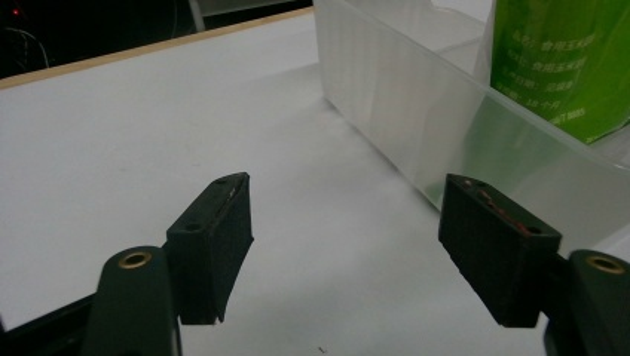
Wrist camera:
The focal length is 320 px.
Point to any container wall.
[387, 89]
